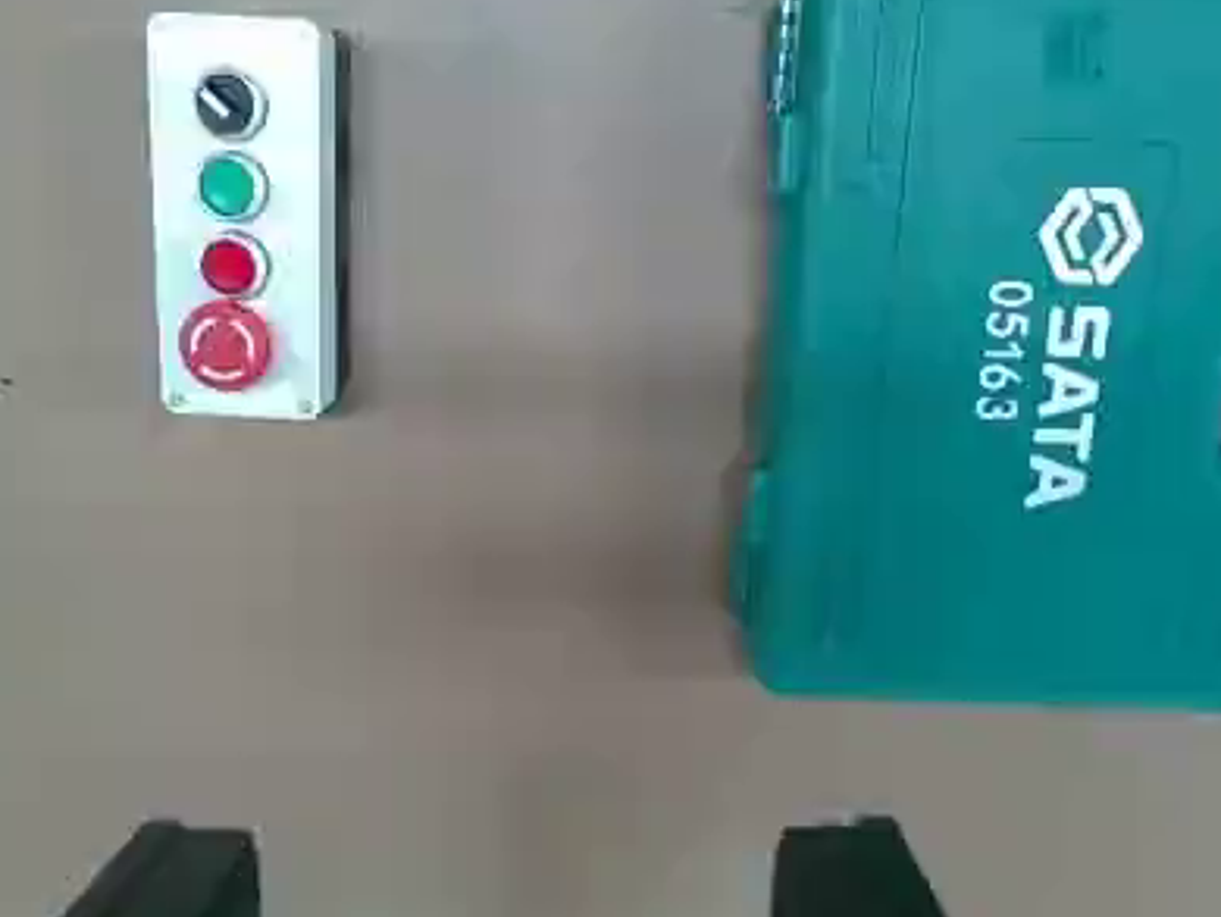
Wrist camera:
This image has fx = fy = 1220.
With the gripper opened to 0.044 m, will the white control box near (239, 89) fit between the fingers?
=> no
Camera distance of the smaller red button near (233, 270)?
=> roughly 0.510 m
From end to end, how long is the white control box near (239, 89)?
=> roughly 0.167 m
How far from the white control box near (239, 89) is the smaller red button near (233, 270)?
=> roughly 0.074 m
